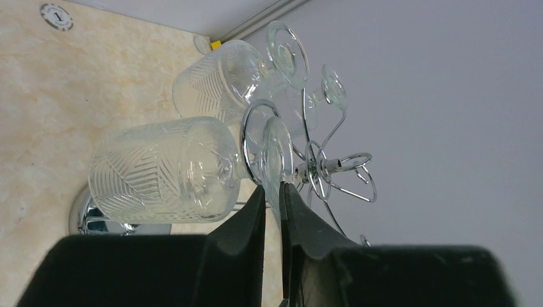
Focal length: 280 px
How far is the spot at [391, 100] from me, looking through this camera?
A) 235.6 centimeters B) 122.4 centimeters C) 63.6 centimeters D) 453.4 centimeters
C)
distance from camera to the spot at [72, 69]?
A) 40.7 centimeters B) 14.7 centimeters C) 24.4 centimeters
A)
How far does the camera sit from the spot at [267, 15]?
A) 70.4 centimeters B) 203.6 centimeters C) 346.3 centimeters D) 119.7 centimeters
A)
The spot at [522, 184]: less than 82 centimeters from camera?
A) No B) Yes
B)
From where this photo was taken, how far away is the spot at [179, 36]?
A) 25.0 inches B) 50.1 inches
A)
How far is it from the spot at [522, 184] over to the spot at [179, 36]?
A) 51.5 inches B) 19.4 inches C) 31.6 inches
C)
